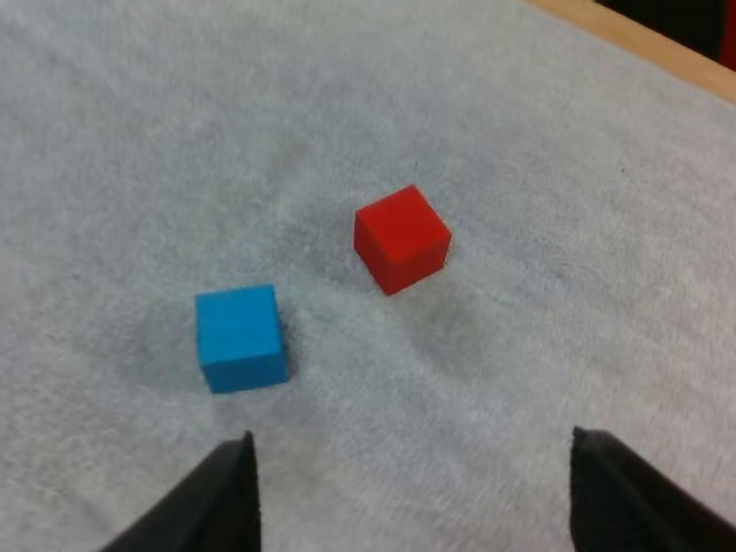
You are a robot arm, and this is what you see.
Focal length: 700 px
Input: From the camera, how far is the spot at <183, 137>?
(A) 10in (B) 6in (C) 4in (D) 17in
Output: D
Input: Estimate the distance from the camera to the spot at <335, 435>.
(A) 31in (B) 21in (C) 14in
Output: C
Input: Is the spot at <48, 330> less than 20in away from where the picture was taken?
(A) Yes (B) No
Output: A
